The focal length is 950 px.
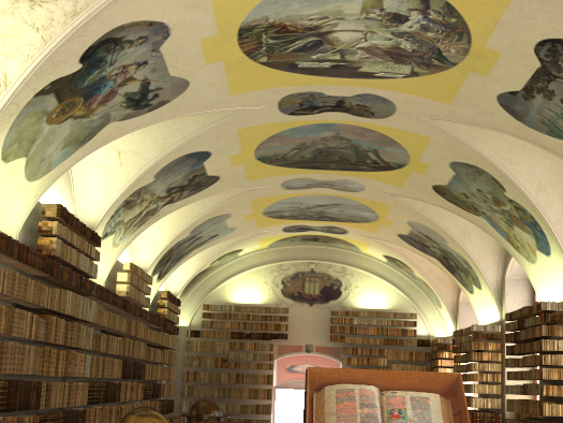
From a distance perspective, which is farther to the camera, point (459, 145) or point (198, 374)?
point (198, 374)

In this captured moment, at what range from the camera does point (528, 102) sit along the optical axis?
1630cm

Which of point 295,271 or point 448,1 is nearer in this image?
point 448,1

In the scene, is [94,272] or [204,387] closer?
[94,272]

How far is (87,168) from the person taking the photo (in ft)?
67.3

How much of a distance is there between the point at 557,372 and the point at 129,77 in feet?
36.6

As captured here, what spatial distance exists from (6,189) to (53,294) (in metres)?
2.49

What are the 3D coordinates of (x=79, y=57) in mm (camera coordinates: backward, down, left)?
(-13672, -2210, 2889)

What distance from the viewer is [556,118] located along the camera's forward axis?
16.2 meters

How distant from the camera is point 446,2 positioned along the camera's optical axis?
45.1 feet

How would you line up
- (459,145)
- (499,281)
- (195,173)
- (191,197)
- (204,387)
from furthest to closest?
(204,387) > (499,281) > (191,197) > (195,173) > (459,145)

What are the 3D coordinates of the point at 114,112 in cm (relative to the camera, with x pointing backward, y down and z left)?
(-1641, -171, 287)

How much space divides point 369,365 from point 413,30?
24592mm

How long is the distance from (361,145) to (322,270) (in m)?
16.6

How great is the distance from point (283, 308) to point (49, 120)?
23.5m

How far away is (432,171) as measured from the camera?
23015 mm

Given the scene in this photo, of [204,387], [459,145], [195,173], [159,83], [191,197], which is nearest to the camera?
[159,83]

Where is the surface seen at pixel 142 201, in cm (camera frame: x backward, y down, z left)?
(-2257, -25, 329)

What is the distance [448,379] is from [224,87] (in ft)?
35.7

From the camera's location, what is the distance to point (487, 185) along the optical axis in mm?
21807

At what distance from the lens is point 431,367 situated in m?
37.8

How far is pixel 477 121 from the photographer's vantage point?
1838 cm

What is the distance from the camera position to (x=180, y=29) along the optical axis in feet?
47.1
